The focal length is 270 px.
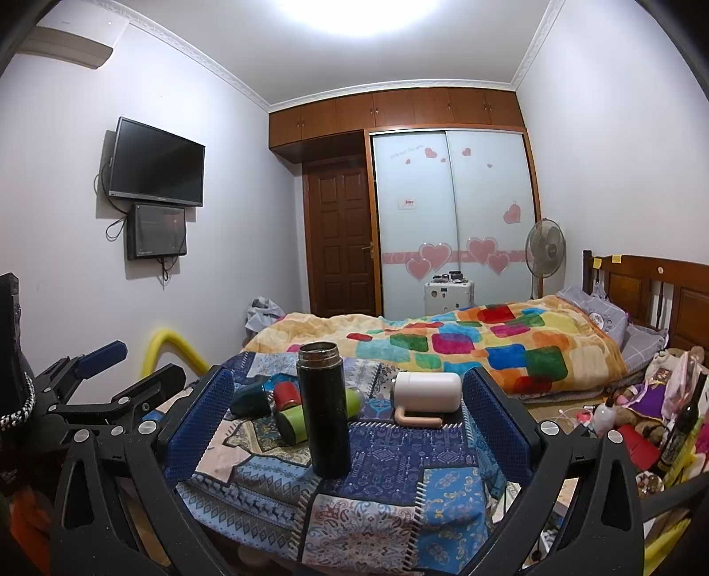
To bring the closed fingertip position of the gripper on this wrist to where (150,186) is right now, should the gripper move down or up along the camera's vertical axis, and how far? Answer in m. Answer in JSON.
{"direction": "up", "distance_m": 0.602}

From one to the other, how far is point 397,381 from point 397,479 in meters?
0.211

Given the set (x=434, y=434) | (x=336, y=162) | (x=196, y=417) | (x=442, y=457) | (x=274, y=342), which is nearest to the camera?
(x=196, y=417)

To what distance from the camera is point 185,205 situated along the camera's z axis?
1385 mm

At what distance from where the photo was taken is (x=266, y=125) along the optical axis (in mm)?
2367

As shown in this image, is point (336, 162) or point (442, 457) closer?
point (442, 457)

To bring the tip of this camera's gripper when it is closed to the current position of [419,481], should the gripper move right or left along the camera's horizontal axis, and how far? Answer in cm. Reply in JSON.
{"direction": "right", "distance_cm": 10.4}

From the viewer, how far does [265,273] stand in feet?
8.060

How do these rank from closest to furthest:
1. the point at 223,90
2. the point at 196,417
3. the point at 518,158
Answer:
the point at 196,417
the point at 223,90
the point at 518,158

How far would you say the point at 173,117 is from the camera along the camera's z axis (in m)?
1.201

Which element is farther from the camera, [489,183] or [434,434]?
[489,183]

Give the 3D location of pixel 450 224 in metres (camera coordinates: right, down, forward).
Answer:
(0.890, -0.592, 2.175)

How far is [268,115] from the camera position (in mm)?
2372

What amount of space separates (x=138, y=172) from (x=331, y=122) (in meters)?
1.857

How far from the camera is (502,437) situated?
0.079 m

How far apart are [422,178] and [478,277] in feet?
3.235

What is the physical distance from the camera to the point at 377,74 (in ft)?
6.141

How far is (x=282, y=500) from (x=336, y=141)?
280.6cm

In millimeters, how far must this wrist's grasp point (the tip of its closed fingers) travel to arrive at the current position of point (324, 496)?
295

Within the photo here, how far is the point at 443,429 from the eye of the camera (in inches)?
17.47

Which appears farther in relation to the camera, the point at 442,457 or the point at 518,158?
the point at 518,158

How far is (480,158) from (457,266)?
3.299ft

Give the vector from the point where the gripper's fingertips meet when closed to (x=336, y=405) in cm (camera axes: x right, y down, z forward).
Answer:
(-1.4, 10.9, 21.0)

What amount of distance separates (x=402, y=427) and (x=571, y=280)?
185.8 cm

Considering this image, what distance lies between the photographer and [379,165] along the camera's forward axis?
225.8 cm

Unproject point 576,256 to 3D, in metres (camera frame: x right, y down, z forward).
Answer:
(1.596, -0.259, 1.390)

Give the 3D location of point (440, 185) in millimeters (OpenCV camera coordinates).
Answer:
(812, -935, 2143)
